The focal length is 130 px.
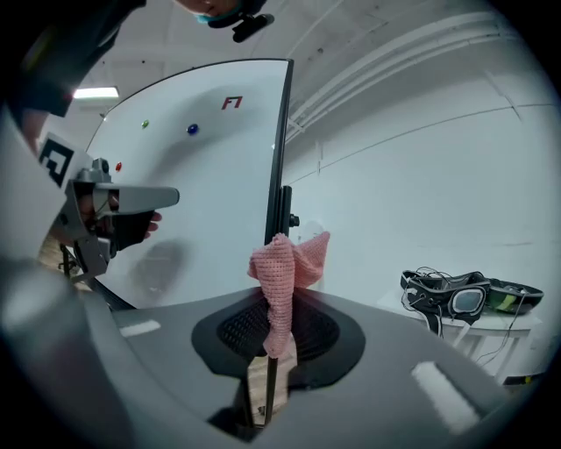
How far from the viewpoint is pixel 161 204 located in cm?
12.5

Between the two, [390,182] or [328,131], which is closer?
[390,182]

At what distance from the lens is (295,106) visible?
4.988 feet

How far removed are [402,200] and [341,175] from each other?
793 mm

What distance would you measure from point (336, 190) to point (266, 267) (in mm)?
1719

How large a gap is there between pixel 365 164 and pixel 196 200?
163.4 cm

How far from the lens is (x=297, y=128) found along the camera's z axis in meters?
1.778

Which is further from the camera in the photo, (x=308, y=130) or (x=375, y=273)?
(x=308, y=130)

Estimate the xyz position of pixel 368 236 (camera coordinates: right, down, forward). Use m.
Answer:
(0.863, 0.128, 1.169)

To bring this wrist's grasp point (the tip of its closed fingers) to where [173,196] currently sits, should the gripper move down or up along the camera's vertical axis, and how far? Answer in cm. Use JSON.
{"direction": "up", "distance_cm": 8.6}

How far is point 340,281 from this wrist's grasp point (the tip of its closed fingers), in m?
1.509

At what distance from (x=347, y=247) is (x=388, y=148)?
3.754ft

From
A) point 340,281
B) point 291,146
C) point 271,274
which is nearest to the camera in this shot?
point 271,274

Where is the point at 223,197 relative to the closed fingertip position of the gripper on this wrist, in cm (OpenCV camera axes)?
(-10.6, -10.4, 14.3)

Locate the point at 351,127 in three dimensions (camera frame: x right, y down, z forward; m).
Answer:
(0.952, -1.303, 1.454)

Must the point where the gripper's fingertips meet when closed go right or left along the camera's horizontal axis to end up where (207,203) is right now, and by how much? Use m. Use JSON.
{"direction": "left", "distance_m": 0.142}

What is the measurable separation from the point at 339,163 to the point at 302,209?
86.2 cm

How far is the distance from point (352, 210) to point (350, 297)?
3.116 ft

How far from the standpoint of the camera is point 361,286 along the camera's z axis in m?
1.133

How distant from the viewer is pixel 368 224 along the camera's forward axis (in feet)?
3.905

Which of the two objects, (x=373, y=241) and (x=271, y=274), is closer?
(x=271, y=274)

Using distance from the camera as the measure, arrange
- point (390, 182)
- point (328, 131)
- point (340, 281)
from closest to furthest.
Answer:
point (390, 182) < point (340, 281) < point (328, 131)

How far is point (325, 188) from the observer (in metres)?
1.741

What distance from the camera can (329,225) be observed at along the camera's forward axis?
160.1 cm

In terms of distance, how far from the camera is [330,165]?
67.25 inches

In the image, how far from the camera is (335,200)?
1.583 metres

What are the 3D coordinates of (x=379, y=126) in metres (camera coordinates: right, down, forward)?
(1.122, -1.106, 1.112)
